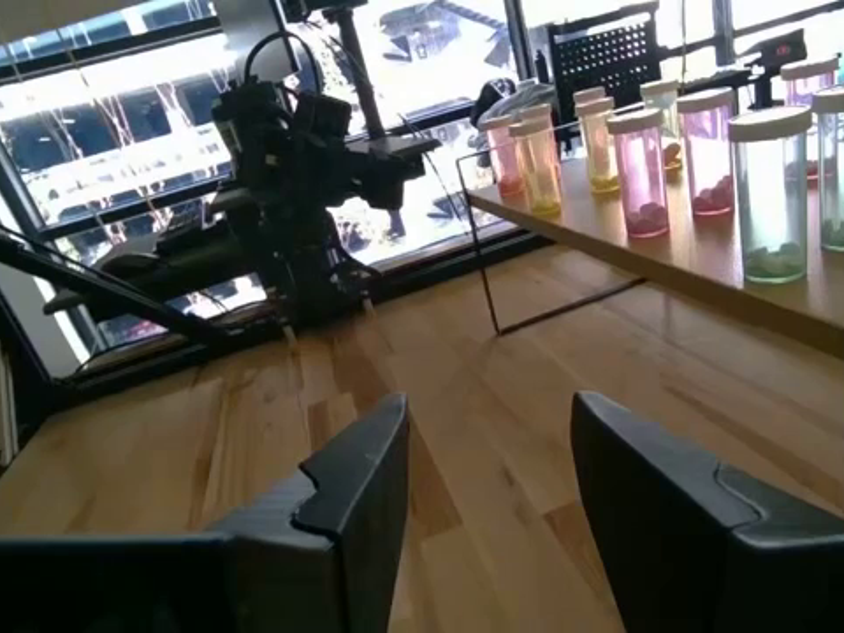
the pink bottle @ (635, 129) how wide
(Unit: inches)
about 0.9 in

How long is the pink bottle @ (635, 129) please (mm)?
about 63 mm

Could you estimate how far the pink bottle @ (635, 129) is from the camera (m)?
about 0.279 m

